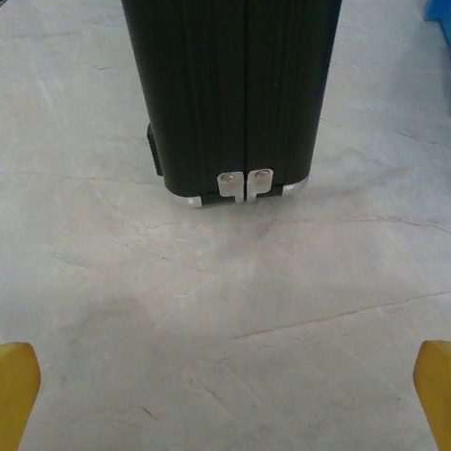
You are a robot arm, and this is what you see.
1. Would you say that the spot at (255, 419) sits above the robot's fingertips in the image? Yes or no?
No.
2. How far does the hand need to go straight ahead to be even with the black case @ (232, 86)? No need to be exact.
6 cm.
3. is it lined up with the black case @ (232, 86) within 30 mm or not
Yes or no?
No.
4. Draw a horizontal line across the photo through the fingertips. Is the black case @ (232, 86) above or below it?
Above.
